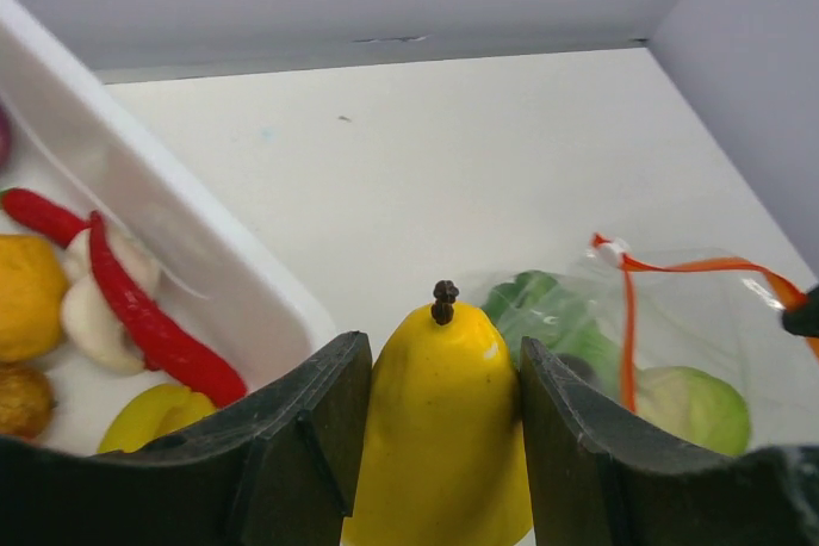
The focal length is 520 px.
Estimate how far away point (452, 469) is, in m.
0.127
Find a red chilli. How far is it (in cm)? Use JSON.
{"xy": [177, 353], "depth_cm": 33.2}
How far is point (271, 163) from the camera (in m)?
0.483
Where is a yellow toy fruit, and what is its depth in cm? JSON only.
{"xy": [5, 272], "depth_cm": 30.6}
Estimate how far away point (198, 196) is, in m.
0.284
